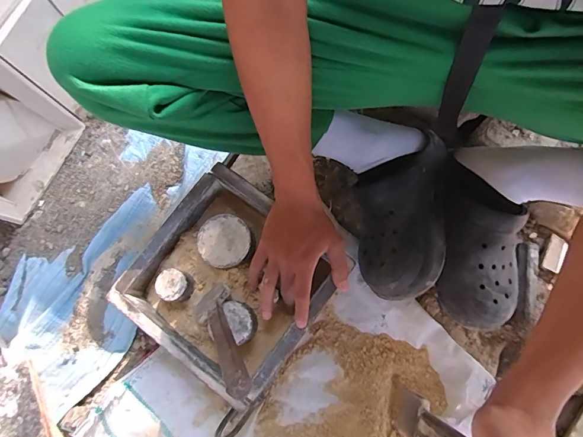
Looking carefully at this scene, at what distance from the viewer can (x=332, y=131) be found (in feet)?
1.701

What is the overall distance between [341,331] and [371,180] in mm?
243

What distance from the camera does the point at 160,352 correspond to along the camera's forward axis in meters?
0.609

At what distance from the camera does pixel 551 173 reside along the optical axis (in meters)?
0.471

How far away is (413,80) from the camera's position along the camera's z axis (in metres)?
0.409

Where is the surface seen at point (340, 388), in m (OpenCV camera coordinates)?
(0.073, 0.256, 0.578)

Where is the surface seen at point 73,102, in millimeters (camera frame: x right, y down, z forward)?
(-364, -194, 644)

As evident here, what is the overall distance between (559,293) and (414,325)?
0.277m

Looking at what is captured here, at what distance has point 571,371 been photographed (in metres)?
0.278

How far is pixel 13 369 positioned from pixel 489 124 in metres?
0.795

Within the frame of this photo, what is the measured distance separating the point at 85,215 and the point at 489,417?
0.629 m

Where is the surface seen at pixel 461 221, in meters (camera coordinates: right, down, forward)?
(0.238, 0.004, 0.538)

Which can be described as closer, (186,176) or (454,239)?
(454,239)

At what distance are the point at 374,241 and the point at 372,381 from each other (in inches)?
8.33

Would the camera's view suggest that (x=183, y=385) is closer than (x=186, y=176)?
Yes

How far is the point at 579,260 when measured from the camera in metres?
0.310

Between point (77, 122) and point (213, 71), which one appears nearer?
point (213, 71)

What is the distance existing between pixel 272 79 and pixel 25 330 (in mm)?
548

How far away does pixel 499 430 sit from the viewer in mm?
260

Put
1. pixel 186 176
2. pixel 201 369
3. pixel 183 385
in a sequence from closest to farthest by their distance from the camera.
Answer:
pixel 201 369
pixel 183 385
pixel 186 176

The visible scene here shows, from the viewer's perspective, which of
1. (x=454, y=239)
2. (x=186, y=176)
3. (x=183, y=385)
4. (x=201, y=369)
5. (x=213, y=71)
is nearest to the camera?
(x=213, y=71)

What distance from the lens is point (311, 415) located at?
0.572m

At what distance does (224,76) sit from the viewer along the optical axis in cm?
42.2
